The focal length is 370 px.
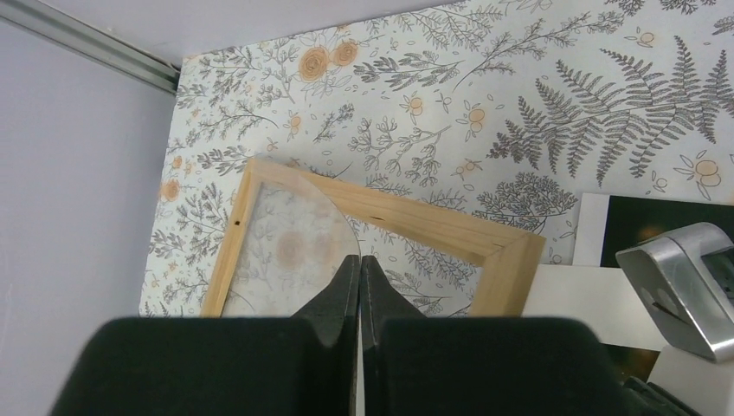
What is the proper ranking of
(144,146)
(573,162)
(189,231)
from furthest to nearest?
(144,146) → (189,231) → (573,162)

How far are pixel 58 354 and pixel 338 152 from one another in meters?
0.44

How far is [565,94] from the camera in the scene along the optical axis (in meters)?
0.28

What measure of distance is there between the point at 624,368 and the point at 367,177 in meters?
0.24

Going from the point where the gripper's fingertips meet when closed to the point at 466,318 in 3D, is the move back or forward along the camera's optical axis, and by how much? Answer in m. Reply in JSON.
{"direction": "back", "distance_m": 0.114}

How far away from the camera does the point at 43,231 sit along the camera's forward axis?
1.442ft

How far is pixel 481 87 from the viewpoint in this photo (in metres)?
0.31

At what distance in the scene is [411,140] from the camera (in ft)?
1.10

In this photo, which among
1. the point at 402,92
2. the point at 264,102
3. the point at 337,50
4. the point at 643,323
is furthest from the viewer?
the point at 264,102

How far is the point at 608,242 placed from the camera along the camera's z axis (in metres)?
0.25

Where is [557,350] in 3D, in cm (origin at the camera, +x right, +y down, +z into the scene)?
(1.7, 1.3, 3.3)

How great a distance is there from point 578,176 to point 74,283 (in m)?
0.58

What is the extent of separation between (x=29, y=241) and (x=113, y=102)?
0.20m

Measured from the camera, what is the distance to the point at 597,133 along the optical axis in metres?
0.27

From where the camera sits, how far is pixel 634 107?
0.844ft

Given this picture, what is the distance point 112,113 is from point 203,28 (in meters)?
0.18

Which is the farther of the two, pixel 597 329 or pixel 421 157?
pixel 421 157

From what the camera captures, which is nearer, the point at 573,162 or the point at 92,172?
the point at 573,162

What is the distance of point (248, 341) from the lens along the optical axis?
0.111ft

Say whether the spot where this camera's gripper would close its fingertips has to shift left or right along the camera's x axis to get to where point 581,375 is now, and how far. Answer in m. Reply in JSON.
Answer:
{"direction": "right", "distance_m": 0.021}

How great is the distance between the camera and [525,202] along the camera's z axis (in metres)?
0.28

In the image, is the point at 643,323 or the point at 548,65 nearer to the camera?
the point at 643,323

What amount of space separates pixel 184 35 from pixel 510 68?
0.39 m

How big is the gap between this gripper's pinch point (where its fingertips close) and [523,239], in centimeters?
7.5

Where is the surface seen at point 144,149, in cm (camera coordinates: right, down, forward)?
(-32.6, -9.1, 53.8)

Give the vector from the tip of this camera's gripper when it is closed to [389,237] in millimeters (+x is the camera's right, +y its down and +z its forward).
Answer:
(20, 4, 183)

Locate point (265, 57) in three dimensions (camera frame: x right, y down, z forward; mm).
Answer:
(-123, -184, 441)
